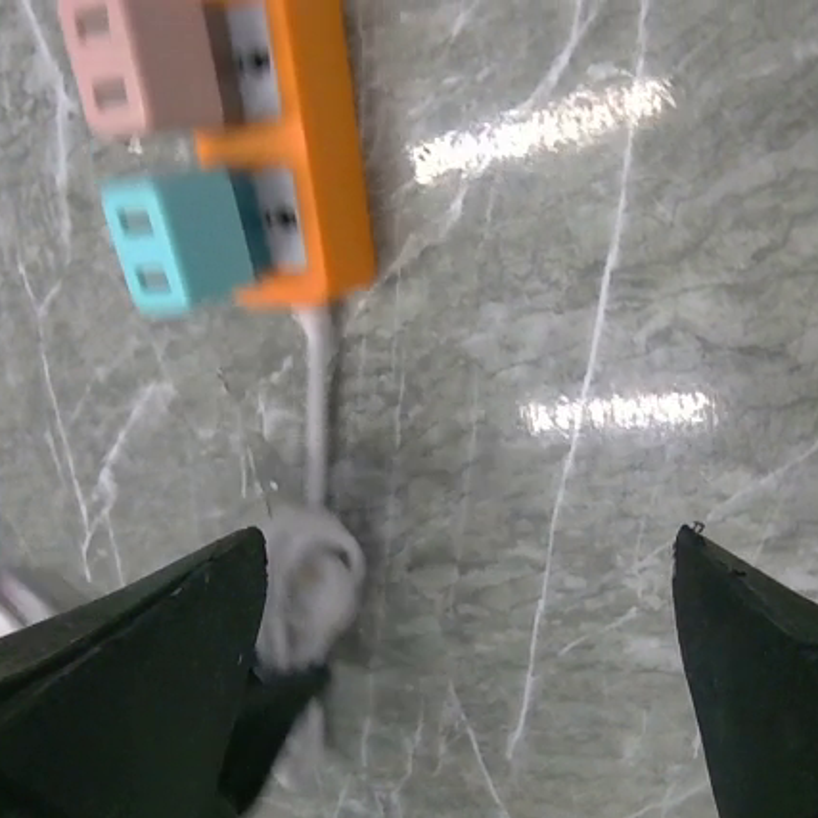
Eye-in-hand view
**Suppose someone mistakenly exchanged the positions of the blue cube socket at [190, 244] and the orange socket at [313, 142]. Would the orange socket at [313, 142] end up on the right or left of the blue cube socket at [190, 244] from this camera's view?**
Left.

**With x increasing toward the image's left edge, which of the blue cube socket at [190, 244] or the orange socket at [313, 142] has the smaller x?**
The orange socket.

